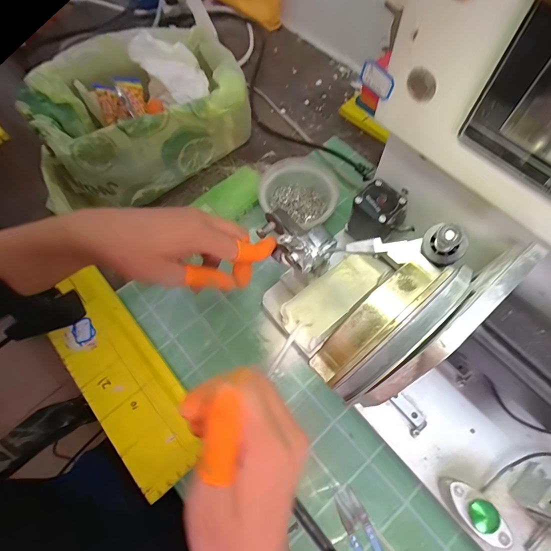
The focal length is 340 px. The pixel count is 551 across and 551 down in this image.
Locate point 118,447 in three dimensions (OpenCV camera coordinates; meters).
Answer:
(-0.157, 0.171, 0.335)

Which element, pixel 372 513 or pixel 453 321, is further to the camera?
pixel 372 513

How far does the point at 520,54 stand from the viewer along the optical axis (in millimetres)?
162

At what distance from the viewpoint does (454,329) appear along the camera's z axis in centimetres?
18.2

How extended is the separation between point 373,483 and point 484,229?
0.266 meters

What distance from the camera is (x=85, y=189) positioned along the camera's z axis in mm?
416

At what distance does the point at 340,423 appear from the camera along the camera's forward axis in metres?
0.356

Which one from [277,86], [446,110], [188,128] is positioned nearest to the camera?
[446,110]

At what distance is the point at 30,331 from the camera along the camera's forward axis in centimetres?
34.0

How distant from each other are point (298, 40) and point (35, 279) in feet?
1.917

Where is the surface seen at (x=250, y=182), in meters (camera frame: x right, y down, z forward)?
(-0.033, -0.126, 0.453)

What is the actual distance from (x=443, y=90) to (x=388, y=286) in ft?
0.417

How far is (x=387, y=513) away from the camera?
1.060ft

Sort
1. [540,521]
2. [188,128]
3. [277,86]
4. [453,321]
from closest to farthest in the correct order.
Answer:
[453,321] → [540,521] → [188,128] → [277,86]

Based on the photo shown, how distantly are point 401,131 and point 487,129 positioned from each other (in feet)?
0.240

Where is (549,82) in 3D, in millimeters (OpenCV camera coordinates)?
(131, -92, 160)

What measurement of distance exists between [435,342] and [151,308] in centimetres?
33.6

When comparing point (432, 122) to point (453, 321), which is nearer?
point (453, 321)

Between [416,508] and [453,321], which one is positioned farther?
[416,508]

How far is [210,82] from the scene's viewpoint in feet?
1.497

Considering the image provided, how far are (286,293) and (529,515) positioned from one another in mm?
303

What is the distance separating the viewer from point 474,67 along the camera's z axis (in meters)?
0.184

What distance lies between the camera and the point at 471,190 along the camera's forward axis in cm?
24.4
